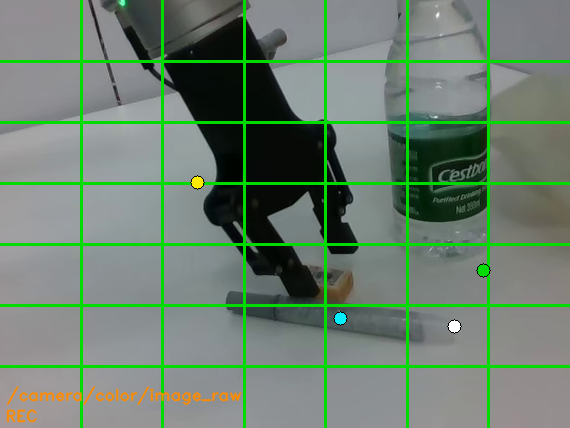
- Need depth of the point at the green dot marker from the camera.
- about 395 millimeters
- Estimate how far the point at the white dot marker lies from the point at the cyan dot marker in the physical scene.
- about 62 millimeters
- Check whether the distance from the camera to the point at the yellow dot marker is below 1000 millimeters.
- yes
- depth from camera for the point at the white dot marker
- about 352 millimeters
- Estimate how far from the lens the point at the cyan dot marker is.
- about 358 millimeters
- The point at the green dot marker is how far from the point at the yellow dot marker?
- about 279 millimeters
